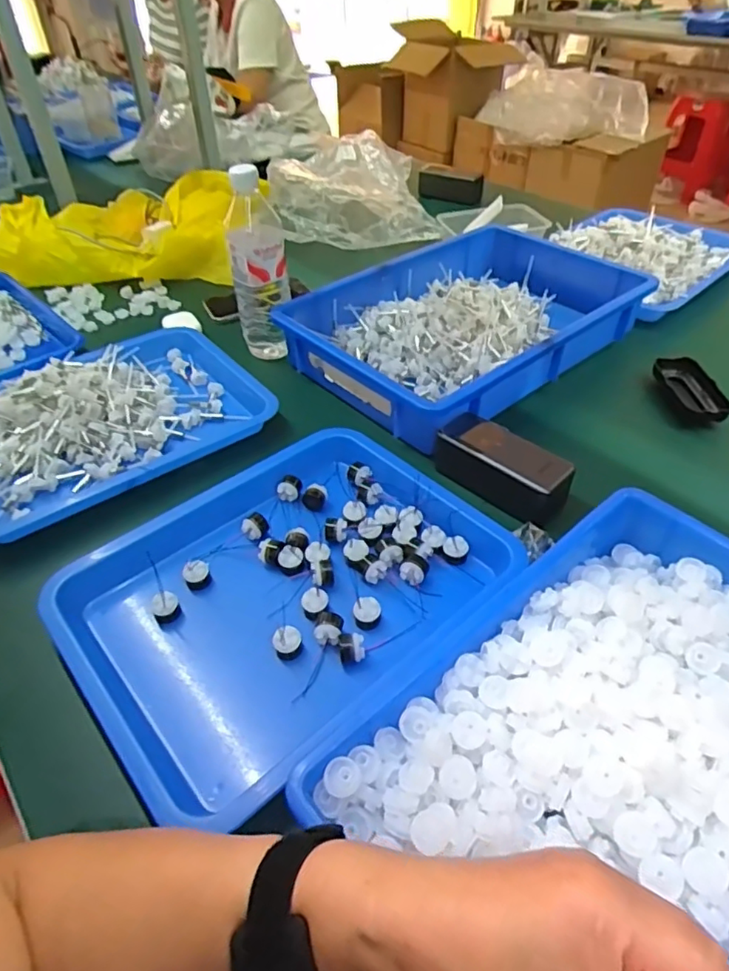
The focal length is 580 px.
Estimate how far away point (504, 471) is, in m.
0.552
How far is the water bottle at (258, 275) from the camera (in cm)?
72.6
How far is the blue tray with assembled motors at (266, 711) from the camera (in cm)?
48.9
